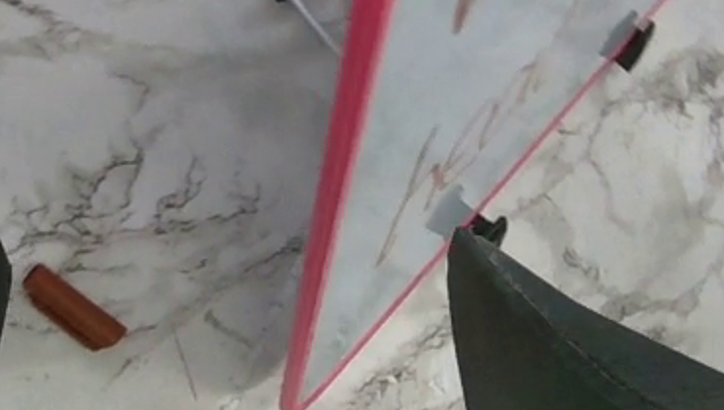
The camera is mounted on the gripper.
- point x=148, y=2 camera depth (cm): 33.9
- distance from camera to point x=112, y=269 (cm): 32.5
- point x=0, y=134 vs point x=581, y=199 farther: point x=581, y=199
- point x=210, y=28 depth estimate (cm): 35.5
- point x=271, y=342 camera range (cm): 36.5
